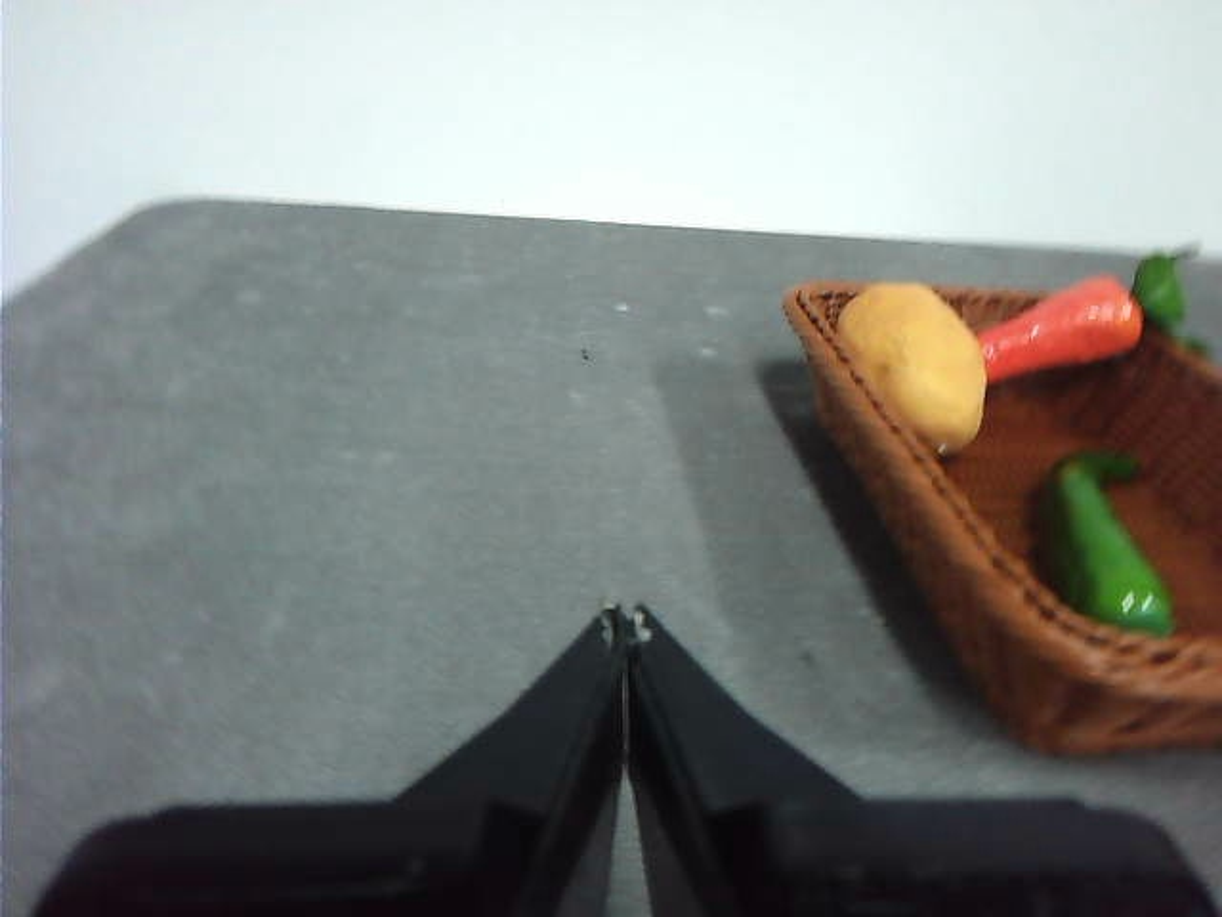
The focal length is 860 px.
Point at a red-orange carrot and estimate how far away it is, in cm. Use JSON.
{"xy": [1056, 329], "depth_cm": 43.8}
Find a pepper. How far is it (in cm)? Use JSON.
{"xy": [1100, 547], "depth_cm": 31.1}
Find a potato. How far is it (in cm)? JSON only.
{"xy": [917, 362], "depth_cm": 38.0}
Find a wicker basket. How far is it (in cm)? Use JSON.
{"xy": [993, 612], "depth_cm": 24.8}
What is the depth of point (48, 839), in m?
0.222
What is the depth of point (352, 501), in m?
0.359
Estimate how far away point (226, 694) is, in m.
0.267
